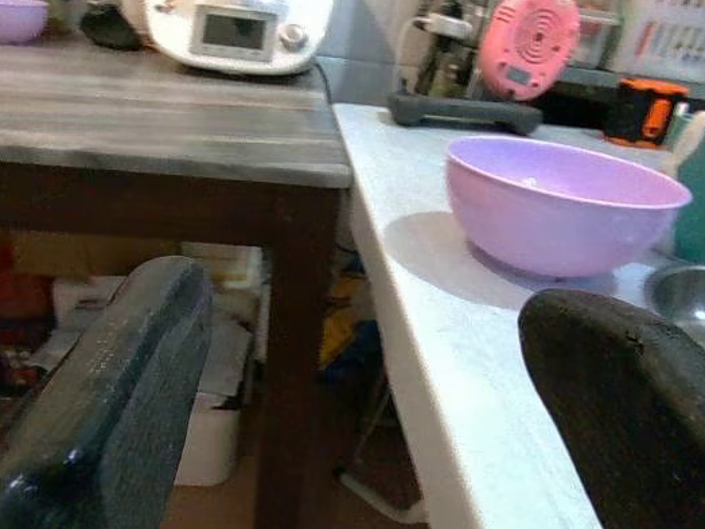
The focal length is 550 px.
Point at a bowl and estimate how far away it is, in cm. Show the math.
Pixel: (561, 202)
Edges: (447, 191), (666, 230)
Apparent size = √((666 - 447)² + (230 - 191)²) = 222 px
Physical size ≈ 11.8 cm
Distance from the camera = focal length × physical size / apparent size = 550 × 11.8 / 222 = 29.2 cm
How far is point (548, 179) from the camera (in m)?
0.390
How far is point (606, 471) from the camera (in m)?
0.079
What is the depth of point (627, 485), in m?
0.074
